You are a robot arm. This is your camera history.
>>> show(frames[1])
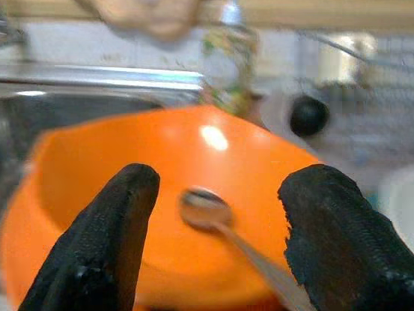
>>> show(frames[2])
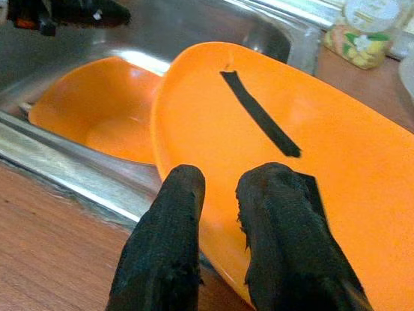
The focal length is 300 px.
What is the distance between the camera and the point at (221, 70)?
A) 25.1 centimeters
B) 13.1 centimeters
A)
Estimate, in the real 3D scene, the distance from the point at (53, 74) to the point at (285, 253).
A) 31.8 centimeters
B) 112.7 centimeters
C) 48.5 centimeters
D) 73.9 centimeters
C)
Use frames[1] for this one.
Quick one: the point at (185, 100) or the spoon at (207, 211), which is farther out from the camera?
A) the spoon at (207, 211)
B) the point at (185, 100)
B)
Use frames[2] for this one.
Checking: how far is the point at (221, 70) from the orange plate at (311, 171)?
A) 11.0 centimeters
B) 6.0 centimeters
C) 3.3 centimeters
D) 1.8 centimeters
A)
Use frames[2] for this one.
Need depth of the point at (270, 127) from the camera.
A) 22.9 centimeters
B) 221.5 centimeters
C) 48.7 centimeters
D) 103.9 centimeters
A)
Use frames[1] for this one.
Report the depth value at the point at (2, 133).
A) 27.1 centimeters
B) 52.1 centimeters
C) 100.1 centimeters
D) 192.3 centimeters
B)
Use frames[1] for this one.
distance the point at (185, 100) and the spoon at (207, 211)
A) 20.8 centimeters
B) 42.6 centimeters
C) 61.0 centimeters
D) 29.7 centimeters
D)
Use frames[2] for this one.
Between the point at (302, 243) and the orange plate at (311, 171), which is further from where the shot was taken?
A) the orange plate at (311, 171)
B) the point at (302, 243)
A)
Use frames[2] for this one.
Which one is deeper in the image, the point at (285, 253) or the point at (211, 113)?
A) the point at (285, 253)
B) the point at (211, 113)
B)
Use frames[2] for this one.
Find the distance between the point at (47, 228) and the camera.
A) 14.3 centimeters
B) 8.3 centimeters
A)
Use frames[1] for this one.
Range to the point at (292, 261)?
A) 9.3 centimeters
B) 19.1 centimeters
A)
